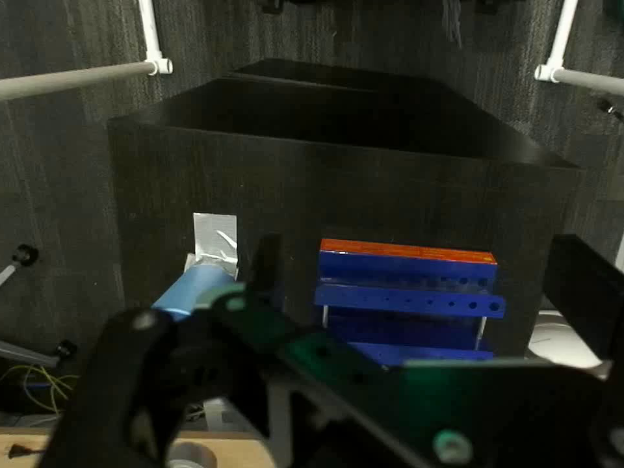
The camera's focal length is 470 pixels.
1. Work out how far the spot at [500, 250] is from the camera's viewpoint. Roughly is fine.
That's 52 centimetres.
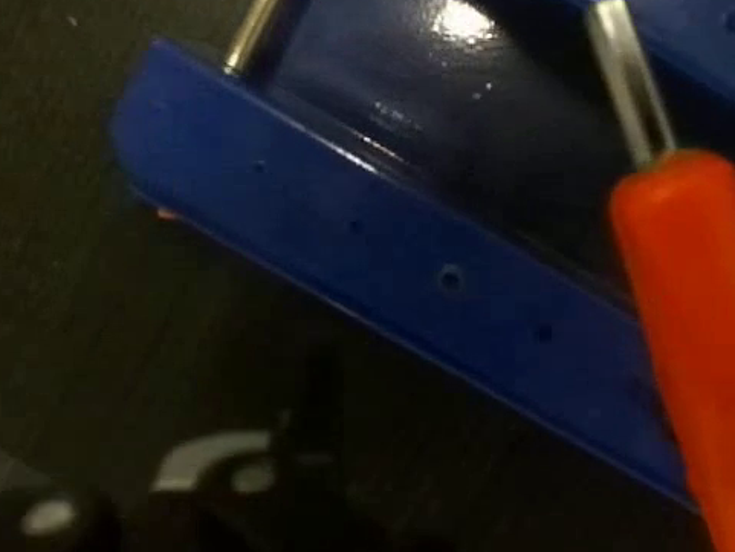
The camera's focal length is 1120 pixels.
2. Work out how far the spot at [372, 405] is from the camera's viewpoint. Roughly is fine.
That's 30 centimetres.
